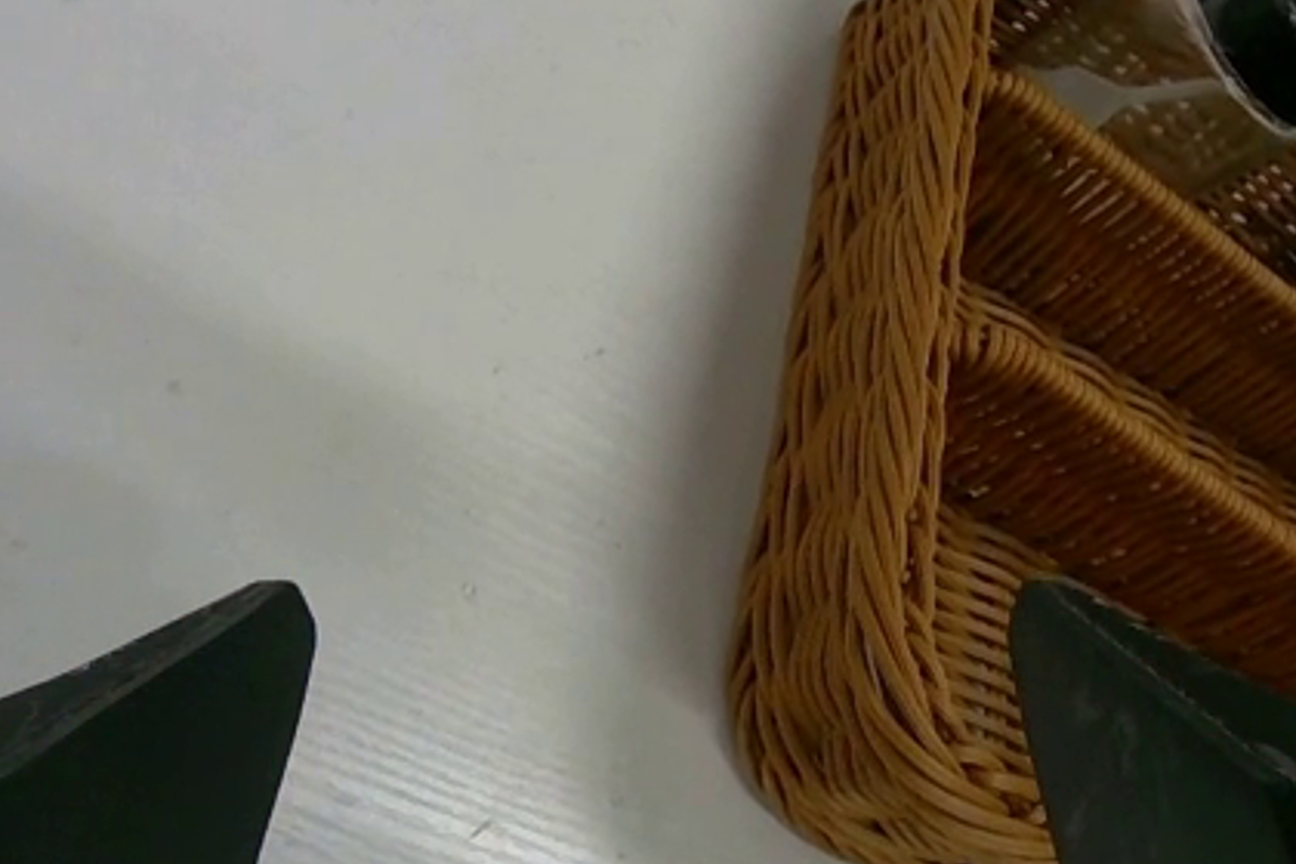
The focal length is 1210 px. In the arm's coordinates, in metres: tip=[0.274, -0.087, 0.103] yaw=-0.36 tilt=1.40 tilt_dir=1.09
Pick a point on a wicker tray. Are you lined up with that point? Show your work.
Wicker tray: at (1232, 436)
Spot straight below the gripper: (386, 768)
Gap right in the picture ≈ 0.258 m
Gap up in the picture ≈ 0.137 m
Picture right, in the arm's axes = (cos(yaw), sin(yaw)) = (cos(-0.36), sin(-0.36)) = (0.936, -0.352)
Picture up, in the arm's axes = (-sin(yaw), cos(yaw)) = (0.352, 0.936)
Move = gap right × picture right + gap up × picture up = 0.258 × (0.936, -0.352) + 0.137 × (0.352, 0.936) = (0.290, 0.037) m
Target = tip + move = (0.274, -0.087) + (0.290, 0.037) = (0.564, -0.050) m
Length of the move = √(0.290² + 0.037²) = 0.292 m
Lined up (within 0.02 m)? 0.292 ≥ 0.02, so no
